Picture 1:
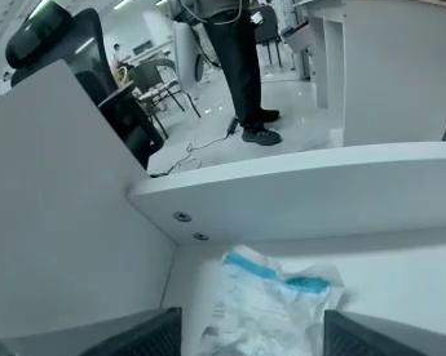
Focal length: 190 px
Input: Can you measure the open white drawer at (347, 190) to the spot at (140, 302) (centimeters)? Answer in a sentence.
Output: I get 17.8 cm.
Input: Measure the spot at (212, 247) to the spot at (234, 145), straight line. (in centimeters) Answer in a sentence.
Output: That's roughly 125.2 cm.
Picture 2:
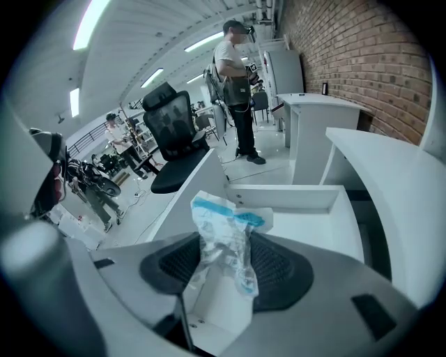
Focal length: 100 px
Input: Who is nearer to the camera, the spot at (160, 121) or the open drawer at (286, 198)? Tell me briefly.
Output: Closer: the open drawer at (286, 198)
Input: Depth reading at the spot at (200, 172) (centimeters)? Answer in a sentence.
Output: The spot at (200, 172) sits about 19.4 cm away.
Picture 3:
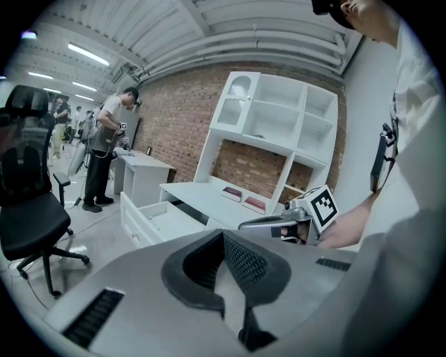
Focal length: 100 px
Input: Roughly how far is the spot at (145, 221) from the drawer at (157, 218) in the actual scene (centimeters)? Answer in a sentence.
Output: I'd say 32.7 cm.
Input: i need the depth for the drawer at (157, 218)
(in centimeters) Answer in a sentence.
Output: That's 59.1 cm.
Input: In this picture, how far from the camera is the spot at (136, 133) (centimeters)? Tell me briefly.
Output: 191.4 cm.
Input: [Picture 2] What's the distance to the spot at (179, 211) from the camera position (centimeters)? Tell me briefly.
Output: Estimated at 14.8 cm.
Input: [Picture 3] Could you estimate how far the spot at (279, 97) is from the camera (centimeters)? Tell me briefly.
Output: Depth: 85.7 cm.
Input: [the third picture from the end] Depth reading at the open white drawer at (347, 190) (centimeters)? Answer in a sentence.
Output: It's about 9.4 cm away.
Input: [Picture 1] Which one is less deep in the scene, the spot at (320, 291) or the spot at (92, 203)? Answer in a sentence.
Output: That's the spot at (320, 291).
